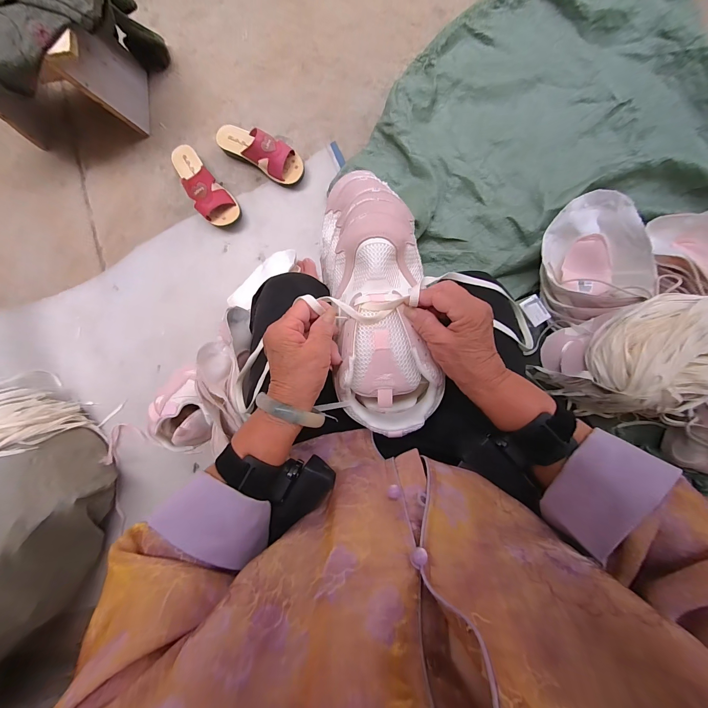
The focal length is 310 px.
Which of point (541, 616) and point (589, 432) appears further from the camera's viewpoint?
point (589, 432)

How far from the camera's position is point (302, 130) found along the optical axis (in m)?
0.769

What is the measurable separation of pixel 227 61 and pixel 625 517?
1148mm

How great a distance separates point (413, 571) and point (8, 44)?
1.029 metres

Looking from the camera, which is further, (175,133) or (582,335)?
(175,133)

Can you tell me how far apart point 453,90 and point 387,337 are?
754mm

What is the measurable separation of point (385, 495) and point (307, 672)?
0.343 feet

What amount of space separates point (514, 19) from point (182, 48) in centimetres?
81.0

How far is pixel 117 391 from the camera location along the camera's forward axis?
0.800 m

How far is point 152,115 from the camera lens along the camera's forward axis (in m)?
0.782

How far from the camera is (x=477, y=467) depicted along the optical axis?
0.917ft

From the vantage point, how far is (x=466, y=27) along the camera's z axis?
0.723 m

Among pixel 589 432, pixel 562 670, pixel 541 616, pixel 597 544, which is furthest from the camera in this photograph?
pixel 589 432

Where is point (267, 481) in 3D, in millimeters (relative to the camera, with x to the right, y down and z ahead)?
(-79, 117, 281)

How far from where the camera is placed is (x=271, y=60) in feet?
2.544

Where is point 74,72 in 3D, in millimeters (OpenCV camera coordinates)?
(-554, -558, 611)

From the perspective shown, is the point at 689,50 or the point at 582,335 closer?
the point at 582,335

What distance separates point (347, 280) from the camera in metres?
0.350

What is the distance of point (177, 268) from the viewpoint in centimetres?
77.7

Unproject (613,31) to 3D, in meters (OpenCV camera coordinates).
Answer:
(0.581, -0.722, 0.690)

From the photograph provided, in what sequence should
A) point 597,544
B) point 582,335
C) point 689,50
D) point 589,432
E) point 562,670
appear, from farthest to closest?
point 689,50, point 582,335, point 589,432, point 597,544, point 562,670

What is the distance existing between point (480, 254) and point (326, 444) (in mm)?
584

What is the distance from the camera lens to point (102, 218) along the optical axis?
2.621 feet
